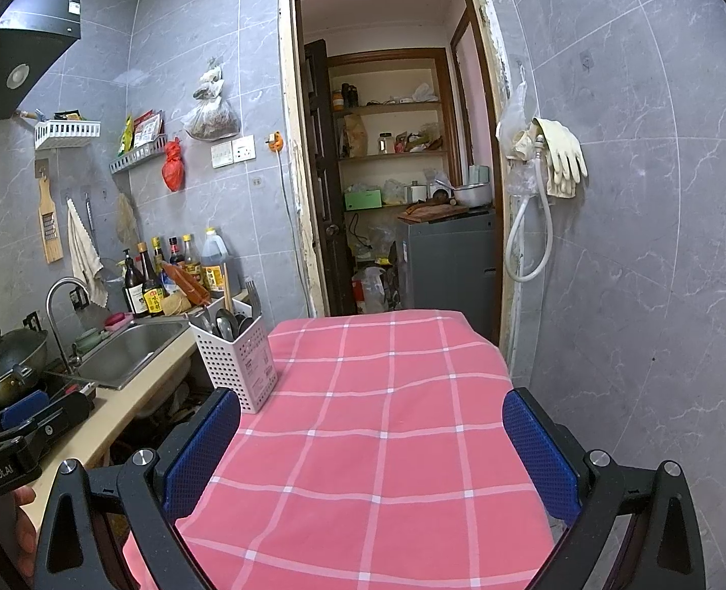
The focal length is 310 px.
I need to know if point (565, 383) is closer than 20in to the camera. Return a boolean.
false
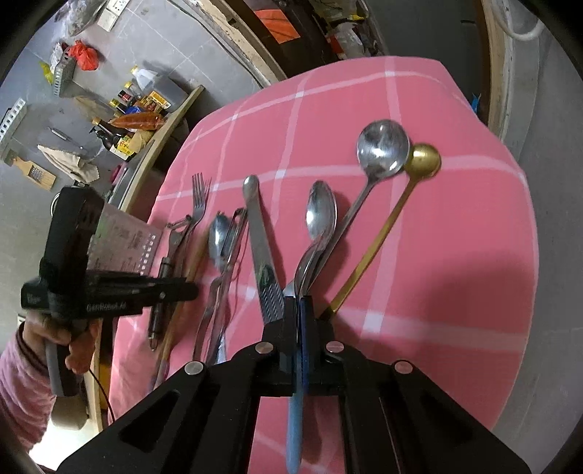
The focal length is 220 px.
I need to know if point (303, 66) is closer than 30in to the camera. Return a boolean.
false
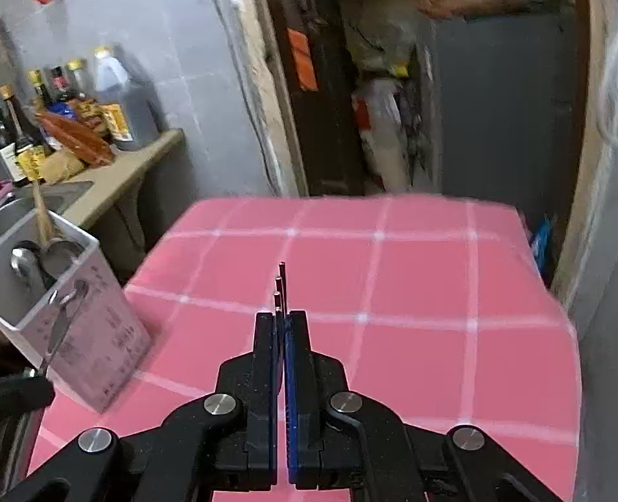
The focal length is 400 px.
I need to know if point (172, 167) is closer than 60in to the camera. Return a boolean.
true
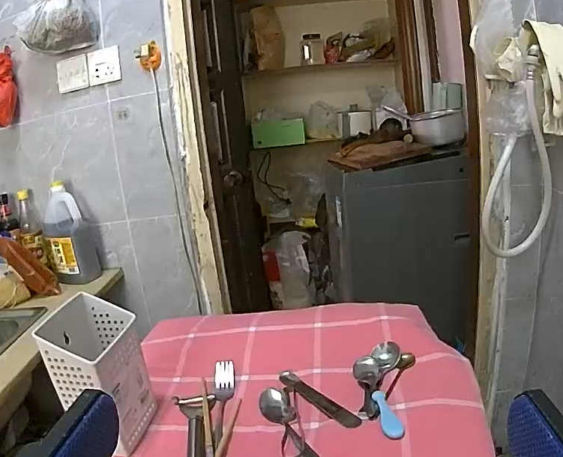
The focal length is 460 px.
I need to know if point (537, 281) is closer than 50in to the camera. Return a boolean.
true
